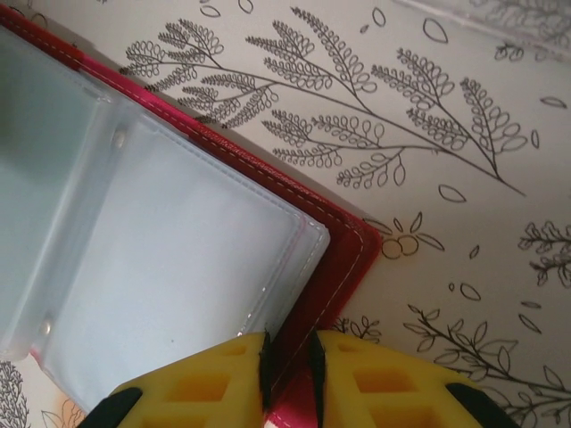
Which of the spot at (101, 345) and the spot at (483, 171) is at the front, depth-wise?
The spot at (483, 171)
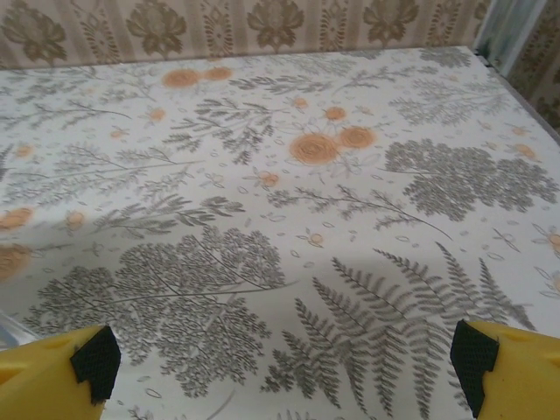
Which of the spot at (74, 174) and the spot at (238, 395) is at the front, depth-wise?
The spot at (238, 395)
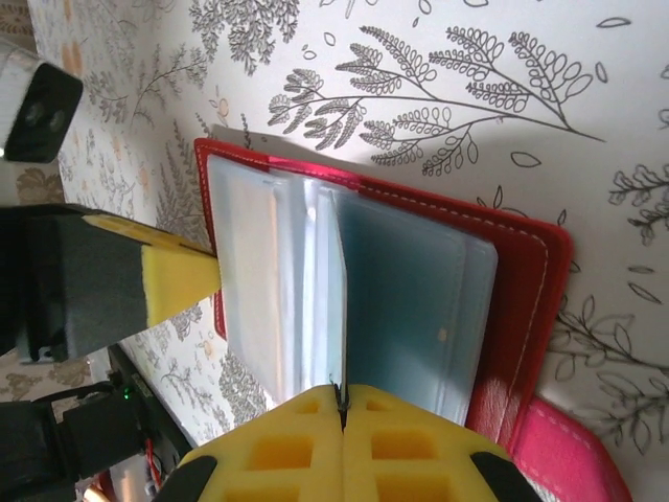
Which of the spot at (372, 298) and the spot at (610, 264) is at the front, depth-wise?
The spot at (610, 264)
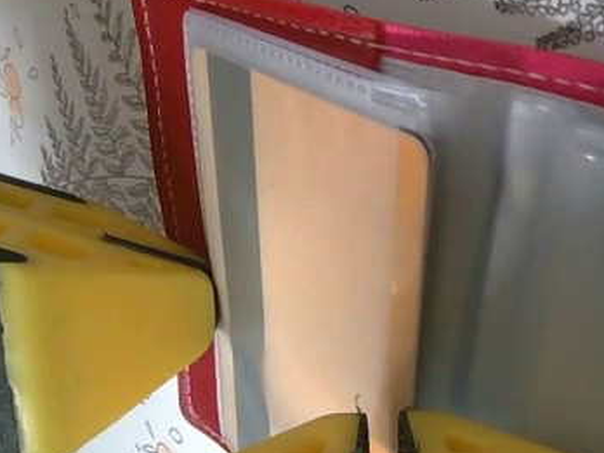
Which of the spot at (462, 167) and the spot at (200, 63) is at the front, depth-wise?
The spot at (462, 167)
